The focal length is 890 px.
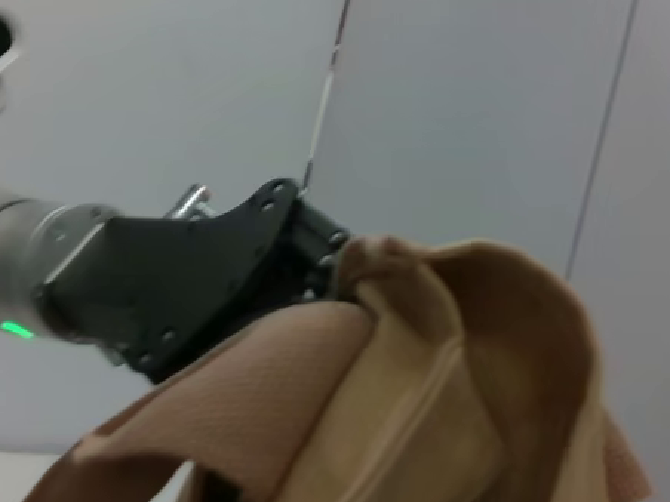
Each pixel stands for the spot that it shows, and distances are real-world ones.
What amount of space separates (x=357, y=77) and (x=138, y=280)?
66.3 cm

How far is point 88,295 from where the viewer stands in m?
0.322

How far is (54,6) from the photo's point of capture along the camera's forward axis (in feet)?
2.726

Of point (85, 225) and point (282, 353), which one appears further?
point (85, 225)

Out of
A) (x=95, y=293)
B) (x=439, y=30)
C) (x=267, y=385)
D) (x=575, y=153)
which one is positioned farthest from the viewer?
(x=439, y=30)

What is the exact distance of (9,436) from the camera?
0.881m

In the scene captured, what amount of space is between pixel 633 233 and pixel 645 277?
0.033m

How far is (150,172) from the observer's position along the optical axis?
0.905 meters

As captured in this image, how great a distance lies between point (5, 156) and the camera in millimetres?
832

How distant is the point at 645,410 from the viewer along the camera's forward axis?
1.995 feet

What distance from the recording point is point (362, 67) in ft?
3.070

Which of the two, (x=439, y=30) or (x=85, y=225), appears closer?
(x=85, y=225)

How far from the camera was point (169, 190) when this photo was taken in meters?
0.918

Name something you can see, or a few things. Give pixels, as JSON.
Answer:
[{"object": "bag", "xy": [400, 413]}]

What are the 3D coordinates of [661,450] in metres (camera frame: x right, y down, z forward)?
(0.209, 0.128, 0.595)

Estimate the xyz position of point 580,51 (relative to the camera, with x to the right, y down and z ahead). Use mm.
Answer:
(187, -153, 698)

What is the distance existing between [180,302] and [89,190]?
61.7 centimetres

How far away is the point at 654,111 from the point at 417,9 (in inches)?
12.16
